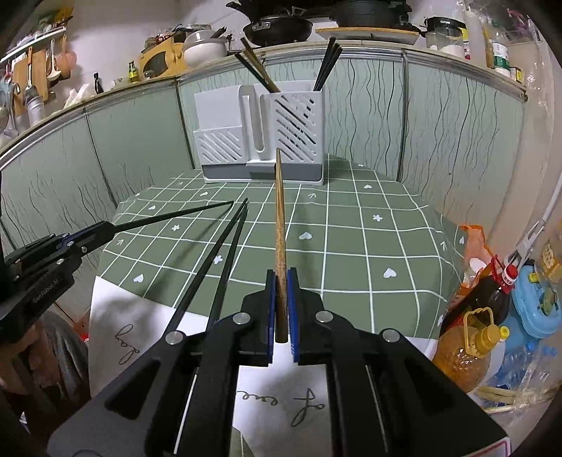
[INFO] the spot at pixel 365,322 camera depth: 16.6cm
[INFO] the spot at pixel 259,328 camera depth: 7.8cm
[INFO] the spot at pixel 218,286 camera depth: 21.3cm
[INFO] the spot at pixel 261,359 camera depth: 6.6cm
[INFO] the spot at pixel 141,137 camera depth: 69.4cm
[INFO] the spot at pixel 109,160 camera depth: 58.9cm
